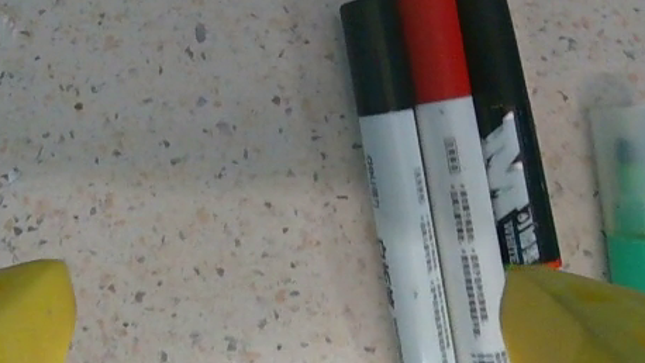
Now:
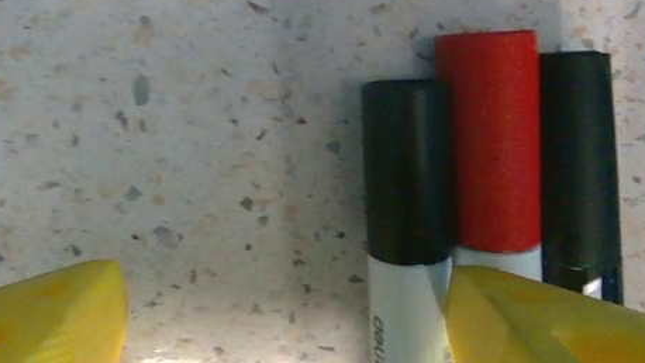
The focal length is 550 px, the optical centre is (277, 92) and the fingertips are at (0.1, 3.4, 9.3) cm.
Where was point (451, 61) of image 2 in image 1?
out of view
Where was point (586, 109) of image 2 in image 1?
[487, 3]
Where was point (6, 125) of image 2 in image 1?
[116, 65]
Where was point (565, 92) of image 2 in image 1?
out of view
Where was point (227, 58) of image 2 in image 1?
[253, 6]
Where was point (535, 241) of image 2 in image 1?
[466, 92]
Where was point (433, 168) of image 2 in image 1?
[390, 50]
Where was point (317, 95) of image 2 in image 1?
[315, 24]
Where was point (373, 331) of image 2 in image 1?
[368, 170]
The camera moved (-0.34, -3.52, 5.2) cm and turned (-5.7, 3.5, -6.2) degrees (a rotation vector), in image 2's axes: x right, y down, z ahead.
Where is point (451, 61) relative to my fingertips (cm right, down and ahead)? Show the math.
In image 1: out of view, so can't triangulate
Estimated depth ≈ 9.5 cm
Right of the camera = (x - centre x) × depth / focal length = (451 - 277) × 9.5 / 550 = 3.0 cm
Down from the camera = (y - centre y) × depth / focal length = (61 - 92) × 9.5 / 550 = -0.5 cm
Offset = (right, down, depth) - fingertips = (3.0, -0.5, 9.5) - (0.1, 3.4, 9.3) = (2.9, -3.9, 0.2) cm
Between the fingers? no
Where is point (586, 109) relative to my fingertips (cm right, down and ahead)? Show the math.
In image 1: (487, 3)
Lens distortion: small
With the camera's turn undone = (487, 3) rotated by (5.7, -3.5, 6.2) degrees = (464, -30)
Disparity in y = -30 - 109 = -139 px
Pixels from centre = -30 - 92 = -122 px
Depth = (focal length × move down - pixels from centre × move ahead) / disparity = (550 × (-3.52) - (-122) × 5.2) / (-139) = (-1936 - (-634.4)) / (-139) = -1301.6 / (-139) = 9.4 cm
Right of the camera = (x - centre x) × depth / focal length = (586 - 277) × 9.4 / 550 = 5.3 cm
Down from the camera = (y - centre y) × depth / focal length = (109 - 92) × 9.4 / 550 = 0.3 cm
Offset = (right, down, depth) - fingertips = (5.3, 0.3, 9.4) - (0.1, 3.4, 9.3) = (5.2, -3.1, 0.1) cm
Between the fingers? no
